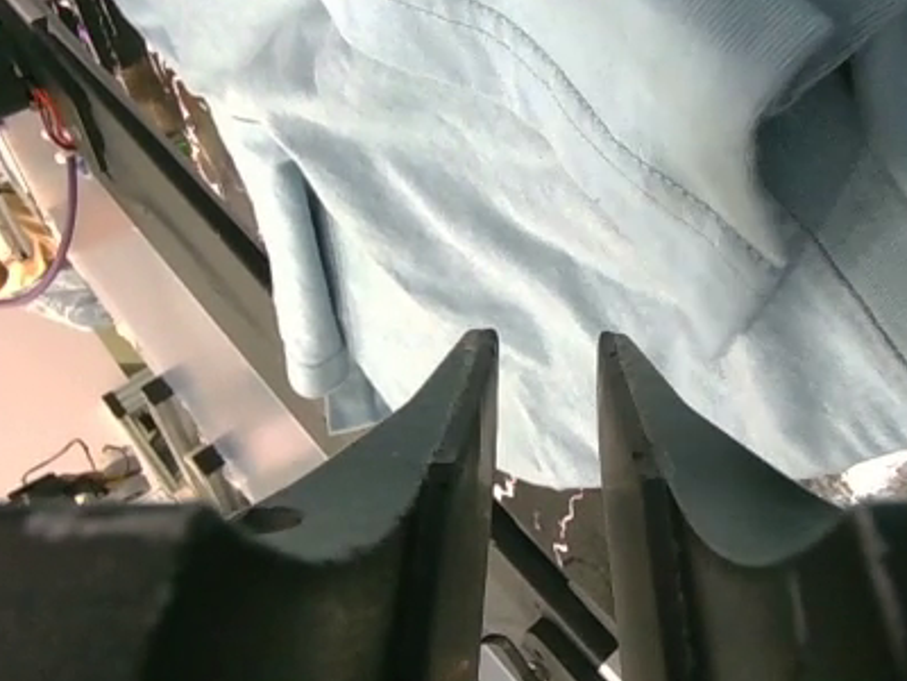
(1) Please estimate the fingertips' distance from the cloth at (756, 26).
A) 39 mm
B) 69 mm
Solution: B) 69 mm
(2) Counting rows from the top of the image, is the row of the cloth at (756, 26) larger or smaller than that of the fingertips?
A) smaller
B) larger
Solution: A) smaller
